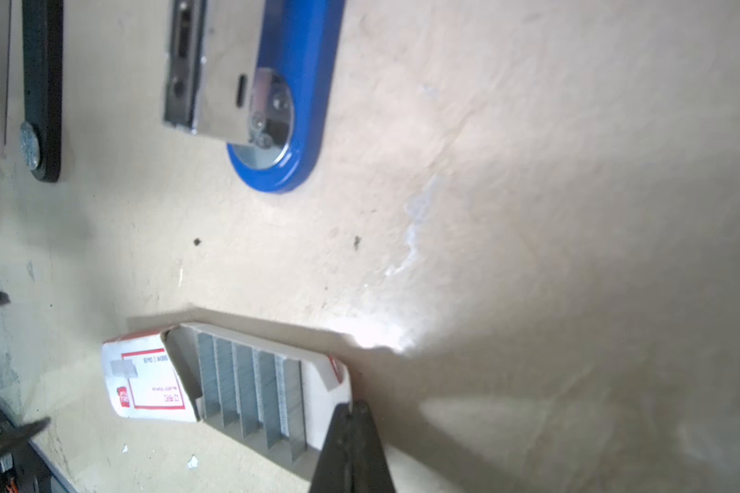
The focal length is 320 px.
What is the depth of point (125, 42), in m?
0.15
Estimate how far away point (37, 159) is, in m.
0.20
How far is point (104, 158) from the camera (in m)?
0.18
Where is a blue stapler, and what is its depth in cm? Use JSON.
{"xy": [254, 19], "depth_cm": 8.2}
